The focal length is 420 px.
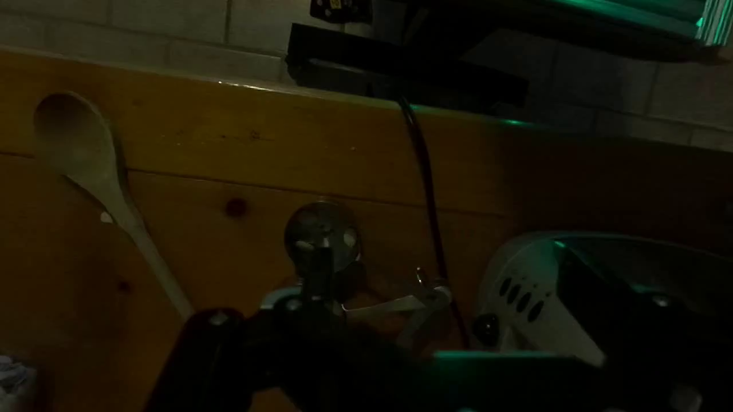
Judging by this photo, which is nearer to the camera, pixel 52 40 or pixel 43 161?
pixel 43 161

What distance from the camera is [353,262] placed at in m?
0.349

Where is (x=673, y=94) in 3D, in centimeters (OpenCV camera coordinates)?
(89.4, -33.8, 123.7)

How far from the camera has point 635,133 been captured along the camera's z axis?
1254 mm

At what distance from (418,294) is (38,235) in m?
0.324

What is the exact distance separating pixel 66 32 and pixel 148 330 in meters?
1.145

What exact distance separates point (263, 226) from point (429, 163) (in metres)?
0.155

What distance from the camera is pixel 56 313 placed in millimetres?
369

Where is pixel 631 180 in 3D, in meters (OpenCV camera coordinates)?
(0.233, -0.025, 0.373)

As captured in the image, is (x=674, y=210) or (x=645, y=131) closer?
(x=674, y=210)

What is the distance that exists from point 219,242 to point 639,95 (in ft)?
4.320

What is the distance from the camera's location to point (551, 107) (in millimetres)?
1228

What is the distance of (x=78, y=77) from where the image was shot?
335mm

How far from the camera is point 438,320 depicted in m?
0.387

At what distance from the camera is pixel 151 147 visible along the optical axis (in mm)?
348

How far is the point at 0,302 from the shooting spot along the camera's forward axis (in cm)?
36.5

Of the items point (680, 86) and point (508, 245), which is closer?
point (508, 245)

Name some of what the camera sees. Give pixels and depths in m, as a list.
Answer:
- wooden spoon (81,142): 0.337 m
